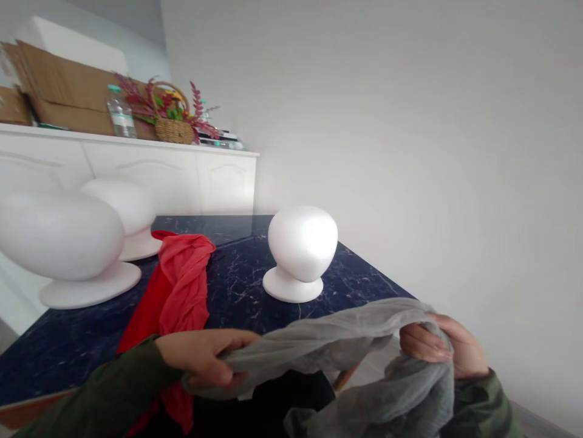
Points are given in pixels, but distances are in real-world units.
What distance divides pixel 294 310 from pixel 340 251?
0.38 meters

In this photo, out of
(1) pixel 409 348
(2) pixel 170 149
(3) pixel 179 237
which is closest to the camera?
(1) pixel 409 348

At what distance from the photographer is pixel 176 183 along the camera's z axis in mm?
956

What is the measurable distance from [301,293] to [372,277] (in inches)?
10.63

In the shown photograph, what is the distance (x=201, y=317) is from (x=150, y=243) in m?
0.36

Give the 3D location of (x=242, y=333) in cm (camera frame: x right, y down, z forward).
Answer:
(-6.4, 19.7, 24.0)

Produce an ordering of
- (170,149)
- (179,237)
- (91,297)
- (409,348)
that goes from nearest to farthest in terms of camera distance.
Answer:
(409,348)
(91,297)
(179,237)
(170,149)

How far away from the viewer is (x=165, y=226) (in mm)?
801

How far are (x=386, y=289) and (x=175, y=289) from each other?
54.7 centimetres

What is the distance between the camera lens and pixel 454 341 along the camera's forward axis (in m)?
0.20

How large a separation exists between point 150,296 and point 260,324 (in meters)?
0.26

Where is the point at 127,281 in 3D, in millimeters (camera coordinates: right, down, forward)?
(-377, 192, 432)

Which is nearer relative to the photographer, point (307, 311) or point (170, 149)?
point (307, 311)

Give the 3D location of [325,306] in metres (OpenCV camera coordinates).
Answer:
(0.082, 0.276, 0.443)

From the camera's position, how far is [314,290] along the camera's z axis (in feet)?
1.56

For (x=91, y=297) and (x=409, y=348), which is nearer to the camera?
(x=409, y=348)

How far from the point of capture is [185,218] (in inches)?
35.72

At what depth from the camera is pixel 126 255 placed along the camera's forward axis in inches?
19.69

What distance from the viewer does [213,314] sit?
0.40 metres

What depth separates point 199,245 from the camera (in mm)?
611

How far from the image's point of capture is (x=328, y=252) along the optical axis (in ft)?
1.33

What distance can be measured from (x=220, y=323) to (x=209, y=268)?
0.22 m
